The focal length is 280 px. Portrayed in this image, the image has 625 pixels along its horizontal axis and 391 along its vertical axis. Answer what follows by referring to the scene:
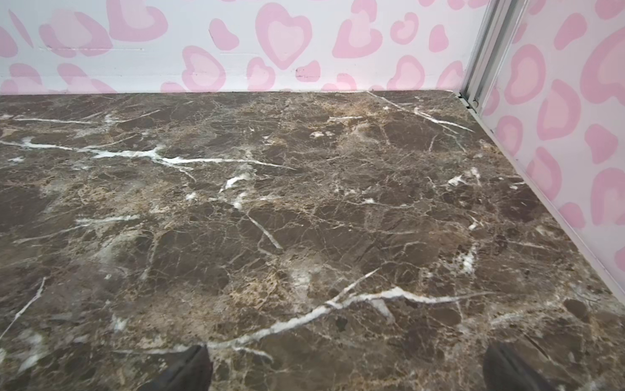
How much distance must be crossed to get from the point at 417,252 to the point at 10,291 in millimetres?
284

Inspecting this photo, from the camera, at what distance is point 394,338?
0.18 meters

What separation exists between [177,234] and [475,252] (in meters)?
0.24

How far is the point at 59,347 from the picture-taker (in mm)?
186

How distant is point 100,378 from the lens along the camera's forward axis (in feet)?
0.57

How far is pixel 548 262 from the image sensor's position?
0.21 m

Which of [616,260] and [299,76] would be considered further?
[299,76]

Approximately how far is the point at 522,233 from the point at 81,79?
55.2 cm

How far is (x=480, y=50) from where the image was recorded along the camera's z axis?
0.39 metres

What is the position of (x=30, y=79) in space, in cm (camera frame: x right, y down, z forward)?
(-36.2, -14.1, 41.8)

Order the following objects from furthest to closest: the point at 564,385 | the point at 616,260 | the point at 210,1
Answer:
the point at 210,1
the point at 616,260
the point at 564,385

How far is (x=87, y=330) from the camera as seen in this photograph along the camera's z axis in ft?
0.63

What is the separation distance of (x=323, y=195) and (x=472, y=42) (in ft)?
1.11

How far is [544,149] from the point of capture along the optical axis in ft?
1.07

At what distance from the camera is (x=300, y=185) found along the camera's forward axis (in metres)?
0.27

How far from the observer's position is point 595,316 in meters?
0.18

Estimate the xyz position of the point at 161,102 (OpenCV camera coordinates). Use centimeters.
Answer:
(-18.4, -10.8, 37.7)

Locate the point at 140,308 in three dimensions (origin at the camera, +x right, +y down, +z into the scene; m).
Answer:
(-0.111, 0.069, 0.200)

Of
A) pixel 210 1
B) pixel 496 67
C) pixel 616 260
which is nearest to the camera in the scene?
pixel 616 260

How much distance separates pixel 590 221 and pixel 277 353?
1.118ft

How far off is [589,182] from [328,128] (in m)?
0.29

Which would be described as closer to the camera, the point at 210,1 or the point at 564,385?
the point at 564,385

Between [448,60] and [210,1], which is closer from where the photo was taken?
[210,1]
